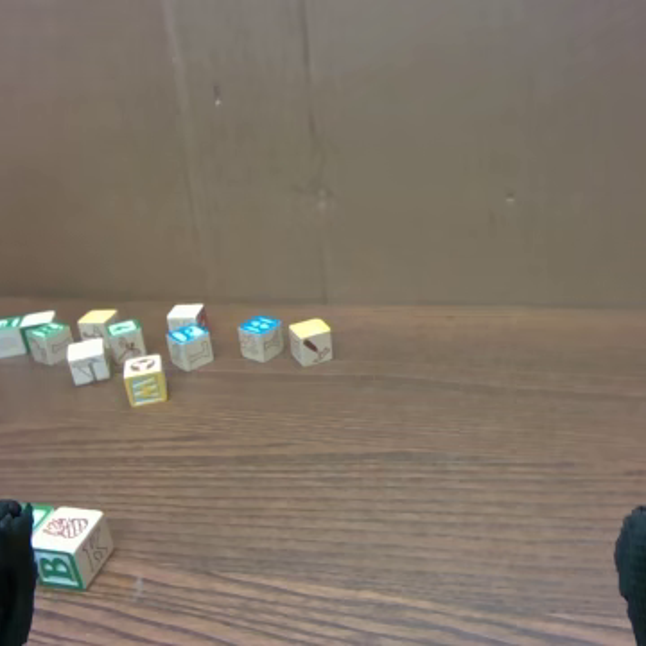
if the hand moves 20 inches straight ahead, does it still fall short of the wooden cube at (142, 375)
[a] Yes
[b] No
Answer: b
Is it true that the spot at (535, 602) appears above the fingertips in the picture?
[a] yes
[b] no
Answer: b
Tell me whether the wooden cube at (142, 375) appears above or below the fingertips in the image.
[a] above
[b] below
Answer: a
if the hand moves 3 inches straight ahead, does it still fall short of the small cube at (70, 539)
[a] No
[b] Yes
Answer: b
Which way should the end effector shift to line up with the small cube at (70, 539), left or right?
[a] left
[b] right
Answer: a
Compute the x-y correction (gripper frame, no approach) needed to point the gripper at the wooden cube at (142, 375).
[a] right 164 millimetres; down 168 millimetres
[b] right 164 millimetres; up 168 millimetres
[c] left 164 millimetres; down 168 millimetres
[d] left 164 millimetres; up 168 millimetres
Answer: c
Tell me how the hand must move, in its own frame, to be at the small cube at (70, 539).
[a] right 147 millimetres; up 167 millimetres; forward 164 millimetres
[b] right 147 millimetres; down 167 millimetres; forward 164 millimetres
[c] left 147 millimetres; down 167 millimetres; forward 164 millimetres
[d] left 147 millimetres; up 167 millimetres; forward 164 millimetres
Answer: c
